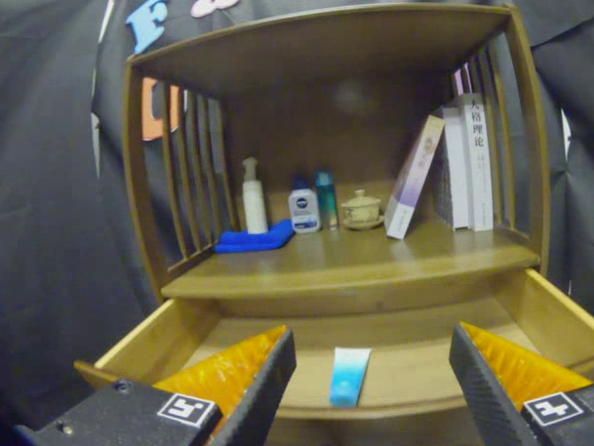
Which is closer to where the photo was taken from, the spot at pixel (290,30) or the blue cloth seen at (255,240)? The spot at pixel (290,30)
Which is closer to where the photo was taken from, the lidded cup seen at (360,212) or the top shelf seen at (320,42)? The top shelf
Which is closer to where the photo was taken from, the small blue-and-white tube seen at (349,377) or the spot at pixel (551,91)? The small blue-and-white tube seen at (349,377)
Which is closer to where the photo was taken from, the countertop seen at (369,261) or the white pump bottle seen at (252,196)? The countertop
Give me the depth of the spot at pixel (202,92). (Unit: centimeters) Approx. 60.1 cm
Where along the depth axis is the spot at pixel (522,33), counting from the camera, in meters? Approx. 0.249 m
